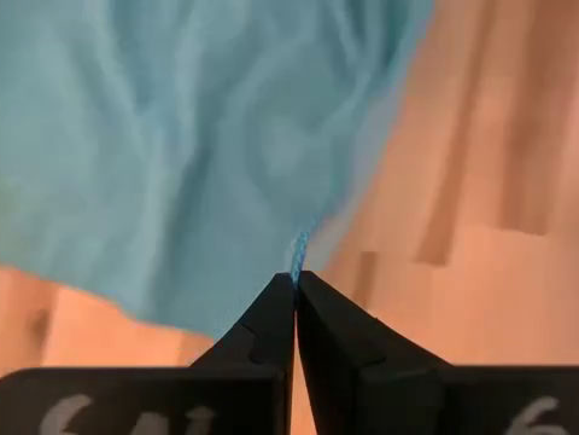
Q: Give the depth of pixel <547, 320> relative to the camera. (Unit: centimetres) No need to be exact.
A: Approx. 20 centimetres
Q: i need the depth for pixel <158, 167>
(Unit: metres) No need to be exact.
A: Approx. 0.23 metres
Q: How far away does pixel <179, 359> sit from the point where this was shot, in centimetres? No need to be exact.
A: Approx. 22 centimetres
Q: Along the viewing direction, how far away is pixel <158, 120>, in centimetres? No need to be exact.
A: Approx. 24 centimetres
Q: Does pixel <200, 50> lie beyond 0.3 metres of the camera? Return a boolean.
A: False
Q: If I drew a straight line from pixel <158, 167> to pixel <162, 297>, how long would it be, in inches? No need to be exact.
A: Approx. 3 inches
